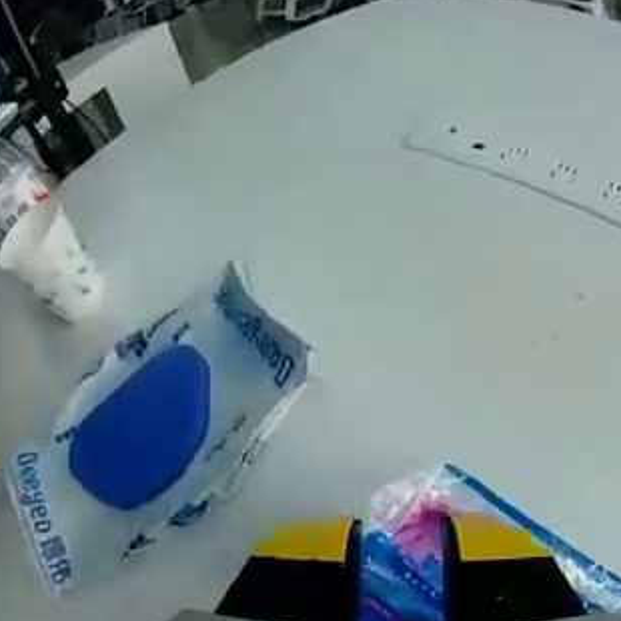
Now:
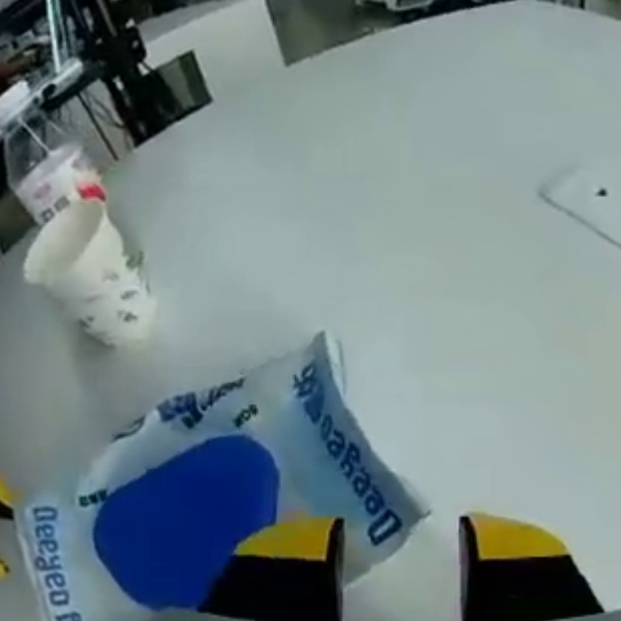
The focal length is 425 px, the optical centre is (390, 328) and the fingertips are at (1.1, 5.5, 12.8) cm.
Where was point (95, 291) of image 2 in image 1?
[56, 266]
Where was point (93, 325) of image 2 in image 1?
[55, 300]
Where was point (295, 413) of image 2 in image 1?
[216, 317]
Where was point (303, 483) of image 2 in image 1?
[227, 367]
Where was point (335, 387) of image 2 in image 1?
[240, 285]
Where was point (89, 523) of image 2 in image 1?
[64, 456]
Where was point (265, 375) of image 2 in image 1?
[193, 301]
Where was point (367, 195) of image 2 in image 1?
[263, 167]
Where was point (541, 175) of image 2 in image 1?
[407, 129]
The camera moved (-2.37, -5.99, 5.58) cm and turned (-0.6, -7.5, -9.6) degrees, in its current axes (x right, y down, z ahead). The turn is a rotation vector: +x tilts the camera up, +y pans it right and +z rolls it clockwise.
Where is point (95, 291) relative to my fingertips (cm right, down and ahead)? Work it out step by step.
In image 1: (56, 266)
Lens distortion: too large to triangulate
Estimated depth ≈ 19.5 cm
Right of the camera ≈ -16.5 cm
Down from the camera ≈ -2.1 cm
Offset = (right, down, depth) - fingertips = (-16.5, -2.1, 19.5) - (1.1, 5.5, 12.8) = (-17.6, -7.6, 6.7) cm
Would closing now pinch that exact spot? no
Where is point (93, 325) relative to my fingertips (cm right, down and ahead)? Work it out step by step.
In image 1: (55, 300)
Lens distortion: too large to triangulate
Estimated depth ≈ 21.3 cm
Right of the camera ≈ -18.2 cm
Down from the camera ≈ -0.2 cm
Offset = (right, down, depth) - fingertips = (-18.2, -0.2, 21.3) - (1.1, 5.5, 12.8) = (-19.3, -5.7, 8.5) cm
Would closing now pinch that exact spot? no
